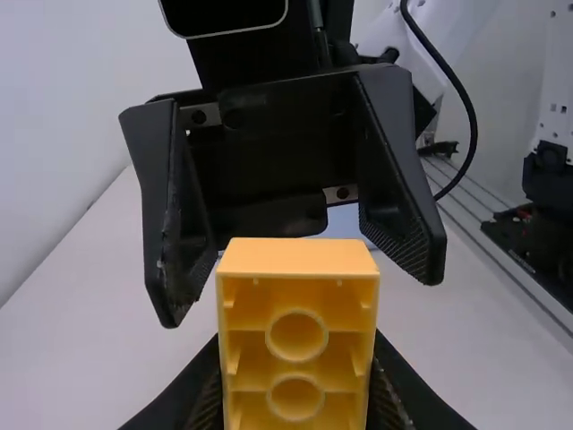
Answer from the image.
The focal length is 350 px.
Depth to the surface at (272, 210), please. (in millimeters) Approximately 151 mm.
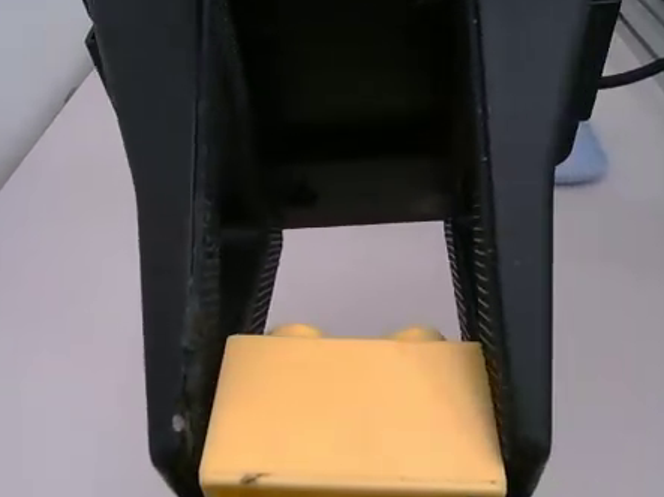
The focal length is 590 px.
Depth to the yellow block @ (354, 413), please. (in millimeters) Approximately 62 mm.
